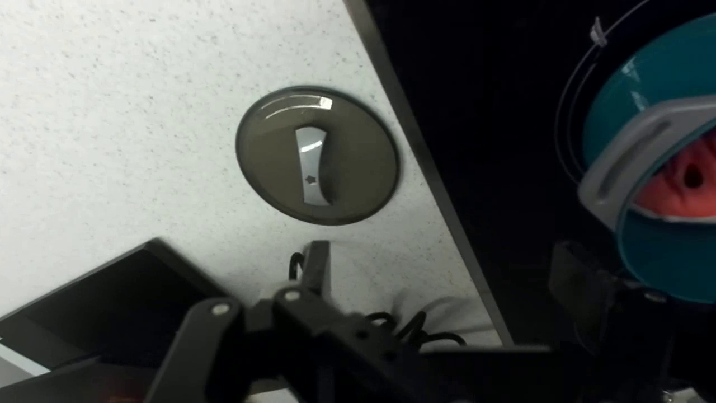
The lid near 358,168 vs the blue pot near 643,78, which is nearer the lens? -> The blue pot
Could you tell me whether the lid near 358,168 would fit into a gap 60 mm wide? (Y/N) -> N
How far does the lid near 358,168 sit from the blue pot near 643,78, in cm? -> 15.8 cm
